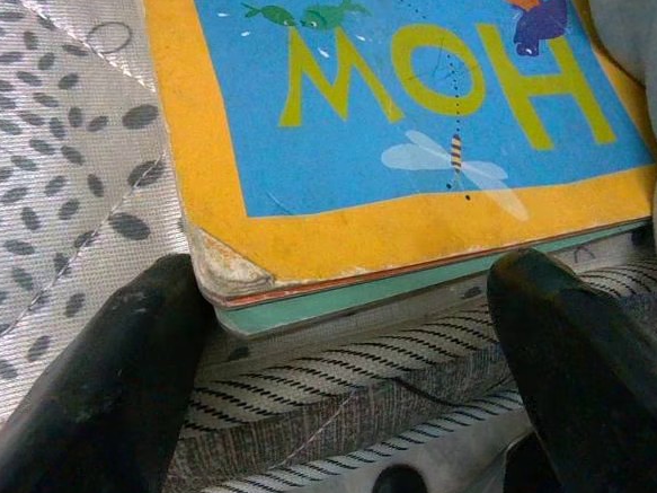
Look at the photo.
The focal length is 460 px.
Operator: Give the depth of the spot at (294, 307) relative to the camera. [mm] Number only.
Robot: 87
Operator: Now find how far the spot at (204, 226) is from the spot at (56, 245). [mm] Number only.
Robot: 39
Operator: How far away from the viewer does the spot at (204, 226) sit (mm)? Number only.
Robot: 85
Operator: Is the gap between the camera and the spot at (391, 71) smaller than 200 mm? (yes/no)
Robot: Yes.
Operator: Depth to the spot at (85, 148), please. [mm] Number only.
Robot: 108
